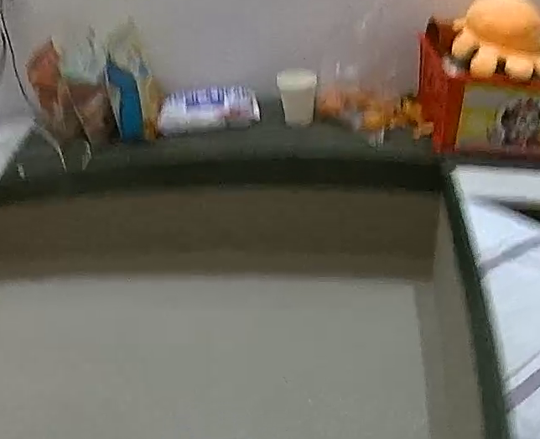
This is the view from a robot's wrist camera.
The spot at pixel (329, 278) lies at roughly 23.6 centimetres from the camera.
In the real scene, the spot at pixel (530, 36) and the spot at pixel (329, 278) are separated by 78.4 centimetres, point to point.
Between the spot at pixel (530, 36) and the spot at pixel (163, 201), the one that lies farther from the camera is the spot at pixel (530, 36).
The depth of the spot at pixel (78, 371) is 20.6 centimetres.
Taking the spot at pixel (428, 368) as the reference, the spot at pixel (306, 159) is farther away by 3.0 centimetres.
